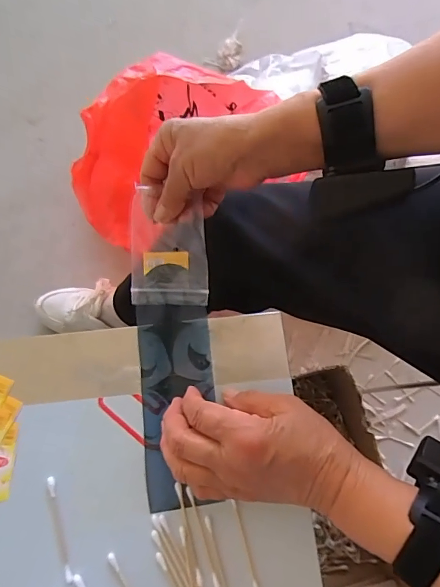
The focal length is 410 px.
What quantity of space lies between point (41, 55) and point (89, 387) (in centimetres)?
109.5

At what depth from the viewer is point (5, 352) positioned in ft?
1.150

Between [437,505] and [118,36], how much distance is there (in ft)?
4.323

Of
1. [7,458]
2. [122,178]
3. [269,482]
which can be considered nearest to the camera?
[269,482]

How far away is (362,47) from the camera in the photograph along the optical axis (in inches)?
28.25

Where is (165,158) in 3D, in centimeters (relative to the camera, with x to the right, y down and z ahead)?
(-4.4, -11.0, 33.7)

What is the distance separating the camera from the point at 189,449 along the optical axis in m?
0.289

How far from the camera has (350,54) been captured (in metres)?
0.721

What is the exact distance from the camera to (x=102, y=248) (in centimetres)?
87.4

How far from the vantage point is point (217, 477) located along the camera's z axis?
0.287m

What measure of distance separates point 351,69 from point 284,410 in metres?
0.674

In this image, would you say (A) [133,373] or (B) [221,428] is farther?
(A) [133,373]

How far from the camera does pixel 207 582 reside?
301 mm

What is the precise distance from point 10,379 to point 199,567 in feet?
0.688

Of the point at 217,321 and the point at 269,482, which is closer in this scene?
the point at 269,482

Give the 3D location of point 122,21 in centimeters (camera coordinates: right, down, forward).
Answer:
(-27.2, -76.4, 115.7)

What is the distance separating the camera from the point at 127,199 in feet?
2.725

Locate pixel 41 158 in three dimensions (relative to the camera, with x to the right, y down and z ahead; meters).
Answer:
(-0.397, -0.302, 0.924)

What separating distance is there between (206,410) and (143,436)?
7.3 centimetres

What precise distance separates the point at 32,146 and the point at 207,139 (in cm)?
79.0

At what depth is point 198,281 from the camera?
14.21 inches

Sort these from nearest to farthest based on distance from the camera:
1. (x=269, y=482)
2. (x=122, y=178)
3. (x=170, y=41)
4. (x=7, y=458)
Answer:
(x=269, y=482) < (x=7, y=458) < (x=122, y=178) < (x=170, y=41)

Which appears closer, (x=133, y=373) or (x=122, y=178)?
(x=133, y=373)
